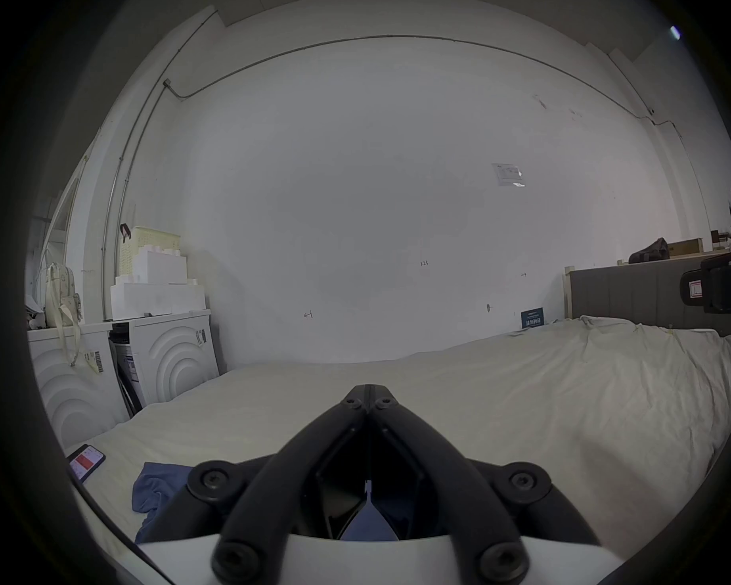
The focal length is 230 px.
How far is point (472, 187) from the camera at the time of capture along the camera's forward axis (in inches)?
44.29

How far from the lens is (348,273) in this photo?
116.5cm

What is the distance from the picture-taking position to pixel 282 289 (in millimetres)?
1189

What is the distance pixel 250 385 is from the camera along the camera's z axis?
820 millimetres

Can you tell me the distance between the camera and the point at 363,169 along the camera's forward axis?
1.15m

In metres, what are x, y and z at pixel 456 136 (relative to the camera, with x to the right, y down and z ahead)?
(0.570, -0.986, 1.124)

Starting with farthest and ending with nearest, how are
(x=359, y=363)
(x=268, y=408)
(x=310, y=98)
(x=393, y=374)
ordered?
(x=310, y=98) > (x=359, y=363) > (x=393, y=374) > (x=268, y=408)

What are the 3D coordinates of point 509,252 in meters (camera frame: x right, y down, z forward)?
(0.835, -0.230, 1.115)

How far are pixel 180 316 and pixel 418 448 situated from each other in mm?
1238

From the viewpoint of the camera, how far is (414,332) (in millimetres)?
1147

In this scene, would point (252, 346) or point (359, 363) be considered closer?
point (359, 363)

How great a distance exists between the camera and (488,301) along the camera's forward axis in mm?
1125

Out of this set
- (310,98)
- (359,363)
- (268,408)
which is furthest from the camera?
(310,98)

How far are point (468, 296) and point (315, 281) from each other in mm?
828

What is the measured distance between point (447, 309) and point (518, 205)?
805 mm

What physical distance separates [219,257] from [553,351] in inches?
70.86

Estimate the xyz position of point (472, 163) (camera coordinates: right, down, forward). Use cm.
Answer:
(65.0, -78.2, 112.2)

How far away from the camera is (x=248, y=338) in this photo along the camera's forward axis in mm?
1210

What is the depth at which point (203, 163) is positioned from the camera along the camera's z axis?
4.011ft

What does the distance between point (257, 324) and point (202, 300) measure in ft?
1.27

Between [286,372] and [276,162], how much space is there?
1222 mm

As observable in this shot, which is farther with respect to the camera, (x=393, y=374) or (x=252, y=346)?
(x=252, y=346)
